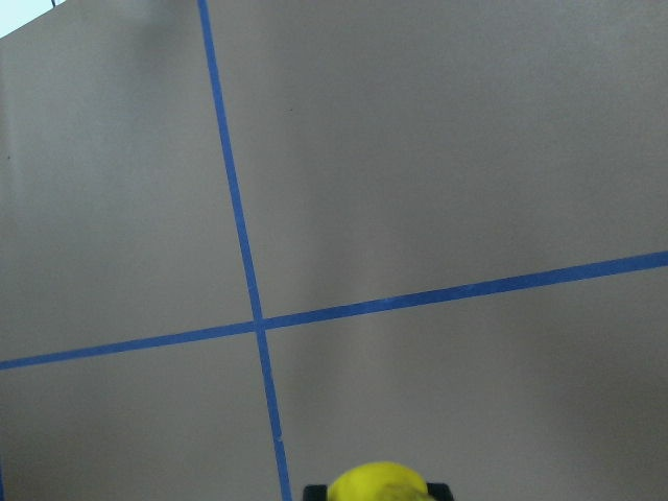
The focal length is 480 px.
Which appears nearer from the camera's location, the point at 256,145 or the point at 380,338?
the point at 380,338

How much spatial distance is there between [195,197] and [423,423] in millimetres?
295

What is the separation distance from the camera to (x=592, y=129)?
0.34 meters

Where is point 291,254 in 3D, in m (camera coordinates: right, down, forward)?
(-0.038, 0.005, 0.432)

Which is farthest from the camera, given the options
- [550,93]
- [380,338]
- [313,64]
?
[313,64]

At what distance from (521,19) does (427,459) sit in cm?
34.7

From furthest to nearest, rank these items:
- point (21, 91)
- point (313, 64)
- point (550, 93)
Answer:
point (21, 91) → point (313, 64) → point (550, 93)

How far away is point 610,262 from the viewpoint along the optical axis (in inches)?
13.19

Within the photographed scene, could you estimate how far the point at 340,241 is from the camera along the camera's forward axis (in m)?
0.41

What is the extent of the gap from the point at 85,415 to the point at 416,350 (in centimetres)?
38.2

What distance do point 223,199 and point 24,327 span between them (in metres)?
0.32

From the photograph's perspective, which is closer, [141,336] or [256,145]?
[256,145]

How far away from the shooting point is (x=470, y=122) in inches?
14.70

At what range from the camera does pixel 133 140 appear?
19.97 inches

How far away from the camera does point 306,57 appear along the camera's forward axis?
429 millimetres

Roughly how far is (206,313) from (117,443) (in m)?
0.18

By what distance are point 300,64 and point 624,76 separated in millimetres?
256

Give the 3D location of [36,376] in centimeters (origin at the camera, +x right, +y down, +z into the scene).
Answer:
(-34.8, 14.9, 56.0)

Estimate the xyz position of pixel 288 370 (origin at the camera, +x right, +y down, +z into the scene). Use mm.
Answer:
(-41, 109, 431)

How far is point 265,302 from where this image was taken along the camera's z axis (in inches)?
17.39

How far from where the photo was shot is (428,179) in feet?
1.26

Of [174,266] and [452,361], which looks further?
[174,266]

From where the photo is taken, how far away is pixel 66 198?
1.787 feet
